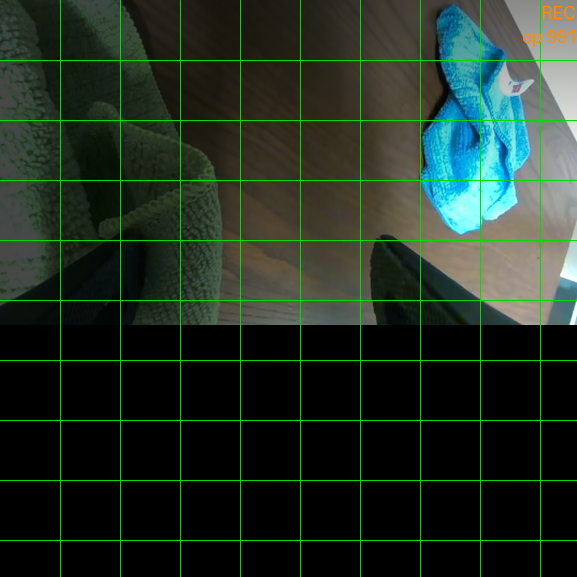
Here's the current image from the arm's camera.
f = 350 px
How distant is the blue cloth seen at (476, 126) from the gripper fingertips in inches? 10.4 in
